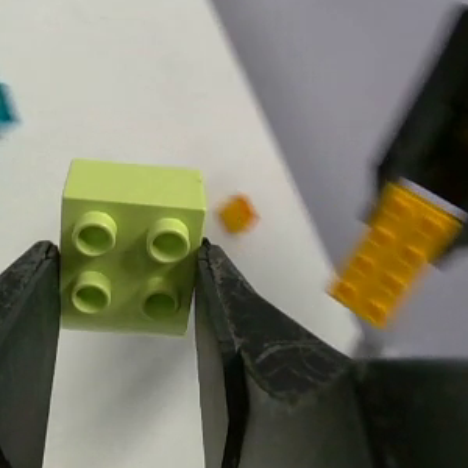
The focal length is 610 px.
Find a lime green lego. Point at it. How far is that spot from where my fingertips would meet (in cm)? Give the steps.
Where the fingertips would meet: pixel (128, 257), depth ~ 14.9 cm
Lime green lego: pixel (133, 217), depth ~ 13.6 cm
Ahead = object depth - fingertip depth = 13.6 - 14.9 = -1.3 cm
Right of the fingertips ~ 0.2 cm
Down from the fingertips ~ -1.0 cm
Total distance = sqrt(ahead**2 + right**2 + down**2) = sqrt((-1.3)**2 + 0.2**2 + (-1.0)**2) = 1.7 cm
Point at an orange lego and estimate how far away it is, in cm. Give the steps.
Pixel: (414, 228)
Edges: (356, 314), (429, 198)
Apparent span = sqrt((429 - 356)**2 + (314 - 198)**2) = 137 px
Actual span ~ 6.6 cm
Distance from the camera = focal length * actual span / apparent span = 610 * 6.6 / 137 = 29.4 cm
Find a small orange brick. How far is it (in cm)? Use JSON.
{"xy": [236, 214], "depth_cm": 62.9}
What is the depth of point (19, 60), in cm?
48.7
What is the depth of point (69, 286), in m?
0.140
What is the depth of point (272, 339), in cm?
8.7
